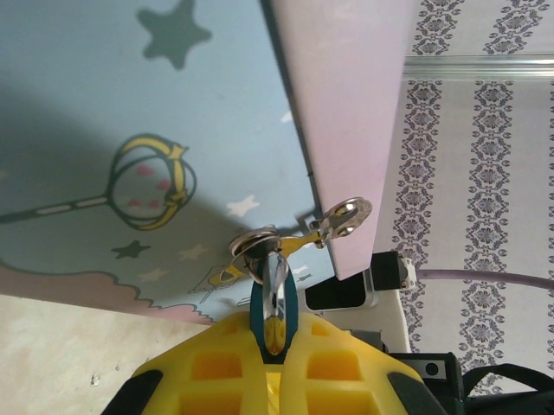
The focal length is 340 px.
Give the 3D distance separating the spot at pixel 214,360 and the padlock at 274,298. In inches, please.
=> Roughly 0.7 in in a straight line.
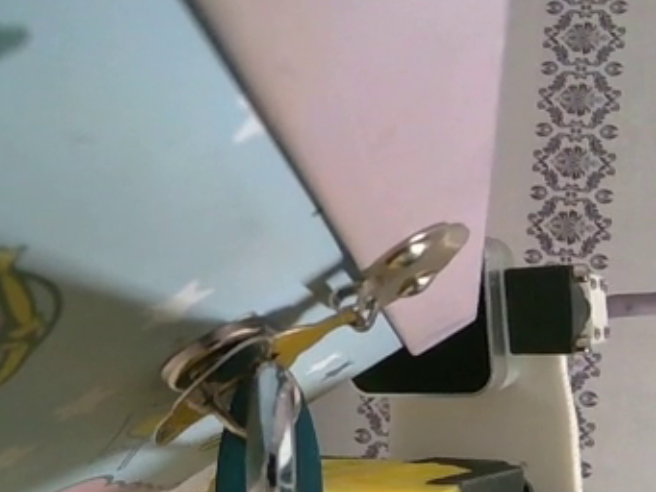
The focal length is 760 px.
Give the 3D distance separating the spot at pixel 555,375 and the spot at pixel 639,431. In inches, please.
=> Roughly 20.1 in in a straight line.
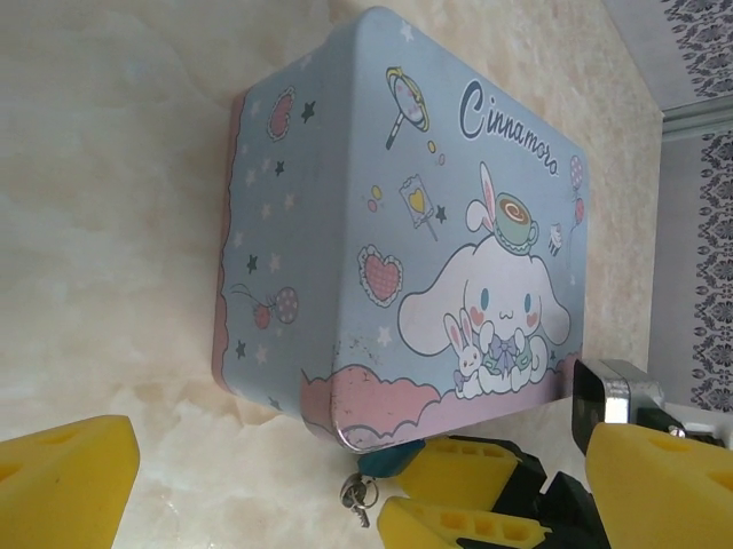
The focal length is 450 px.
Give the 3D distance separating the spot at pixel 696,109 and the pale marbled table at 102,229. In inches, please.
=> Roughly 32.6 in in a straight line.
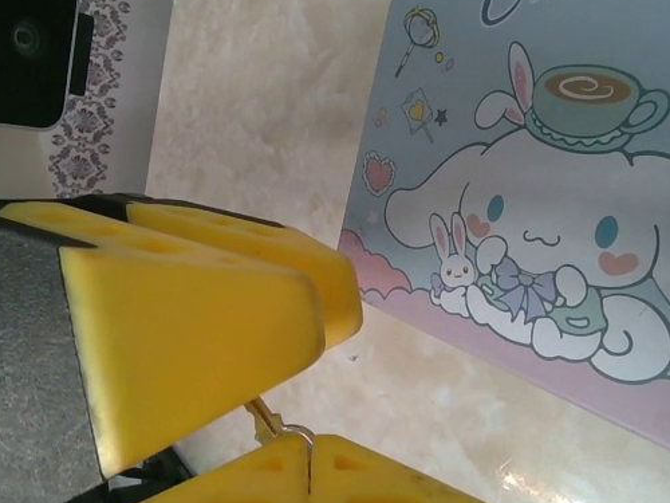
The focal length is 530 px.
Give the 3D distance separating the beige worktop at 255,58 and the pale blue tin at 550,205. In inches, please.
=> Roughly 14.3 in in a straight line.
